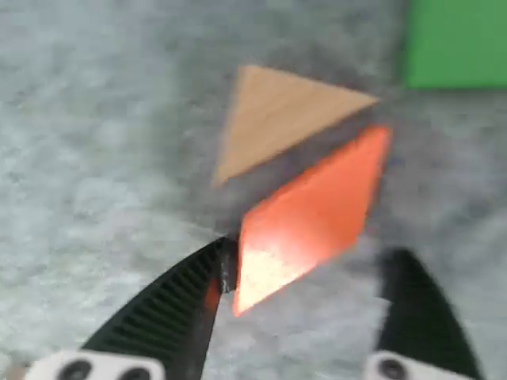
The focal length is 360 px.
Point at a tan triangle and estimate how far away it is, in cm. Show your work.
Location: (277, 119)
Endpoints: (256, 65), (297, 143)
Size in the image = √((297 - 256)² + (143 - 65)²) = 88 px
True size ≈ 2.4 cm
Distance = focal length × true size / size in the image = 360 × 2.4 / 88 = 9.8 cm
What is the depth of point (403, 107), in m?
0.096
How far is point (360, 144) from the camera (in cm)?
9.5
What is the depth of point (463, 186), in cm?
10.2
